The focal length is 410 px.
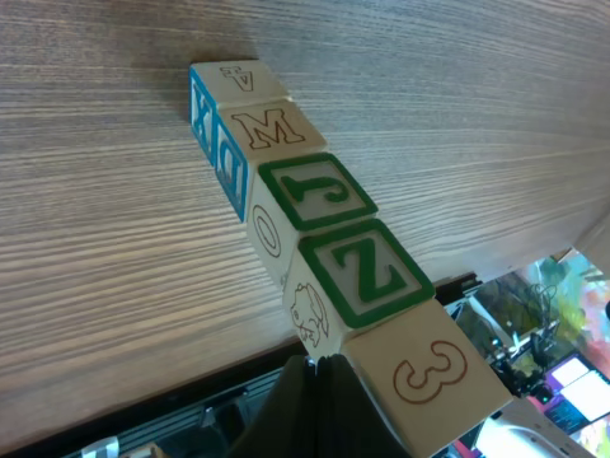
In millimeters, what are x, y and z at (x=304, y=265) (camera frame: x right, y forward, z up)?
(0, 111, -10)

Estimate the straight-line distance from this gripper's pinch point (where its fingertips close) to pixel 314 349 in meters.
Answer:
0.02

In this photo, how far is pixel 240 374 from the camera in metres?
0.40

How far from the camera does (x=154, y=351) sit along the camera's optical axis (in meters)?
0.30

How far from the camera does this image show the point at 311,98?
0.655 ft

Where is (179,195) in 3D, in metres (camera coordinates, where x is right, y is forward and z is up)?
(-0.061, 0.205, 0.017)

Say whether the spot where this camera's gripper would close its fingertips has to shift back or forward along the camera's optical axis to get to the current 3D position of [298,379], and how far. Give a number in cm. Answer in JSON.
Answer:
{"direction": "back", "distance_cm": 1.7}

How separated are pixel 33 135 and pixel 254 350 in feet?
0.95

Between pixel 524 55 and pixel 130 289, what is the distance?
282 millimetres

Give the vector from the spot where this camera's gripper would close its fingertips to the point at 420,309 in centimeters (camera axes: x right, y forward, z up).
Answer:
(2.7, 1.2, 1.3)

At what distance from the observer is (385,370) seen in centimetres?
9.7

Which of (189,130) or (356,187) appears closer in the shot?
(356,187)

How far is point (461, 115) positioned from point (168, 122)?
7.57 inches

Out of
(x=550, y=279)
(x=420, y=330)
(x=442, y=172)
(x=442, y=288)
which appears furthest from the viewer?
(x=550, y=279)

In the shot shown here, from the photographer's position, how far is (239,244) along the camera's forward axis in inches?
10.20

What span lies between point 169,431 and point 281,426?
37.8cm

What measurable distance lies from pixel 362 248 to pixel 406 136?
0.16 meters

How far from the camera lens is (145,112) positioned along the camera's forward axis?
0.17 metres

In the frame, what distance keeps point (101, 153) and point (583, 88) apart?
365 millimetres

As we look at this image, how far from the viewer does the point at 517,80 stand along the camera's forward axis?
0.28 metres

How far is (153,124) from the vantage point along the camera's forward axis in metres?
0.17

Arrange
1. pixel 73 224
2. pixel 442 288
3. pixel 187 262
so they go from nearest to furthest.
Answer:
pixel 73 224 < pixel 187 262 < pixel 442 288

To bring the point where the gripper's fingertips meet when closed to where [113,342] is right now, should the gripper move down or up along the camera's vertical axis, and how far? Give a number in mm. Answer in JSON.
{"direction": "down", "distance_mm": 40}

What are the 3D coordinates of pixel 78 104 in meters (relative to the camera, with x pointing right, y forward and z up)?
(-0.081, 0.150, 0.044)

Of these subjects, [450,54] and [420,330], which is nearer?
[420,330]

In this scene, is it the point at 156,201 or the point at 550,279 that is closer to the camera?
the point at 156,201

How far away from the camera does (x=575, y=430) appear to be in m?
2.07
